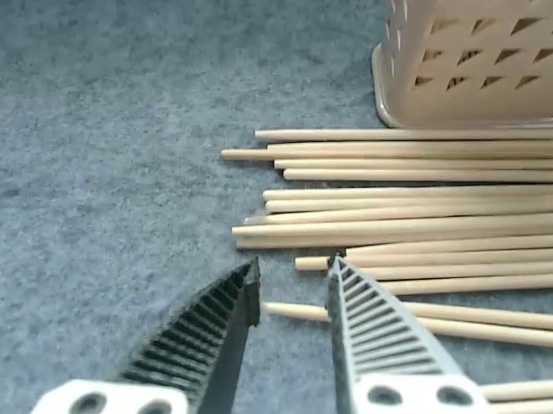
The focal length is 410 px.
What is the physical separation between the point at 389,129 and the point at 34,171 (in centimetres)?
18.9

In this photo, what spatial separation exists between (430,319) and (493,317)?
0.024 m

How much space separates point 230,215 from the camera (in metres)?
0.196

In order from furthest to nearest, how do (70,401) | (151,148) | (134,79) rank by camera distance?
(134,79) → (151,148) → (70,401)

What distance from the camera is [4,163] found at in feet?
0.720

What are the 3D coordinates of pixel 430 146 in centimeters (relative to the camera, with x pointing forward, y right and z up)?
(20.1, 7.6, 3.0)

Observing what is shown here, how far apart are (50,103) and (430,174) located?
215 mm

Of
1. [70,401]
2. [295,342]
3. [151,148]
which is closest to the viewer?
[70,401]

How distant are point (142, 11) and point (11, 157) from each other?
0.430 feet

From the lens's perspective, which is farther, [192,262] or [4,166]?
[4,166]

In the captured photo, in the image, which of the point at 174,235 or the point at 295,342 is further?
the point at 174,235

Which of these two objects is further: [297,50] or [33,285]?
[297,50]

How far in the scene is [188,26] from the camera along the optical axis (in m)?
0.266

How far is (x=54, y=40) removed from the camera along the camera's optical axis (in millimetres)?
268

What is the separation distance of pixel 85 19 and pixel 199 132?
136 mm

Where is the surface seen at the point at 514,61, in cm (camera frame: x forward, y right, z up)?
(17.5, 10.3, 6.3)

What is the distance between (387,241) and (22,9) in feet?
0.979

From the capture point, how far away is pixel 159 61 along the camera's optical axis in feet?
0.825

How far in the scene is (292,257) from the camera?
0.601 feet

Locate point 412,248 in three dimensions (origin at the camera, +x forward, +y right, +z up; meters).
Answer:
(0.176, 0.059, -0.018)

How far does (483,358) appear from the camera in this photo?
0.157 m

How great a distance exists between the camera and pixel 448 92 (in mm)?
194

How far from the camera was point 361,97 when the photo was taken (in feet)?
0.744
